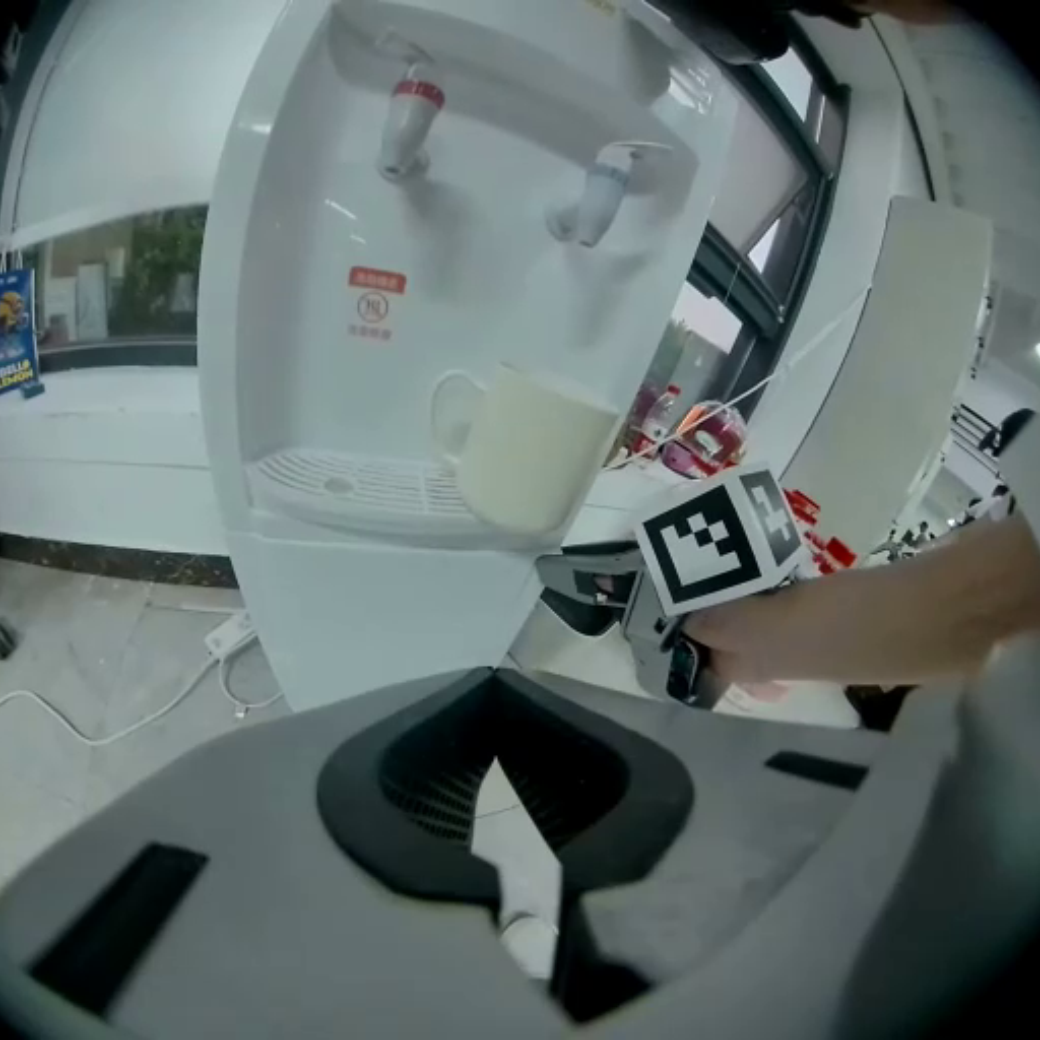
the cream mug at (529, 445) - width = 109 millimeters
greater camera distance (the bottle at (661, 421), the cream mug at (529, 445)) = the bottle
